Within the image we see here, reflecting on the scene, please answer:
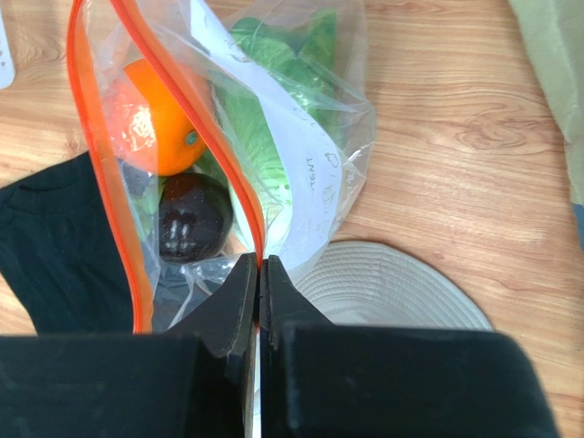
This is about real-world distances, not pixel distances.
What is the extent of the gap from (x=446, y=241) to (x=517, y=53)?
0.475ft

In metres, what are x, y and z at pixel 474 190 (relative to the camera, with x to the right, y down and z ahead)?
(0.140, -0.022, 0.315)

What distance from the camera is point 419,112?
308 millimetres

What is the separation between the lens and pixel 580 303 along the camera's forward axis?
322 mm

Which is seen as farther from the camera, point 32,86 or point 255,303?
point 32,86

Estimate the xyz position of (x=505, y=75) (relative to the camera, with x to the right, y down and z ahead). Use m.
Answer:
(0.149, -0.102, 0.288)

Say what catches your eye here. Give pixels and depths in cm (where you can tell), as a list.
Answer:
- counter [439, 118]: 30.6 cm
- bag [311, 137]
- black cloth [46, 237]: 41.8 cm

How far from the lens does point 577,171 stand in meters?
0.27

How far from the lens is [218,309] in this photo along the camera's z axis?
91mm

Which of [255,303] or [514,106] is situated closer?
[255,303]

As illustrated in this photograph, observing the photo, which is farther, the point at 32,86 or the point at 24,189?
the point at 24,189

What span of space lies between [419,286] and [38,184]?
0.40 metres

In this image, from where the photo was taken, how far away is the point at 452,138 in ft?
1.01

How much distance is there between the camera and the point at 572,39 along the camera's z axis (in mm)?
233

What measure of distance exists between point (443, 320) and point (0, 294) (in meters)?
0.53

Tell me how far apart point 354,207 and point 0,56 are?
36.6cm

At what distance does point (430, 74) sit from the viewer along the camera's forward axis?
299 millimetres

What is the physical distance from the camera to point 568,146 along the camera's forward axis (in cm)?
27.4
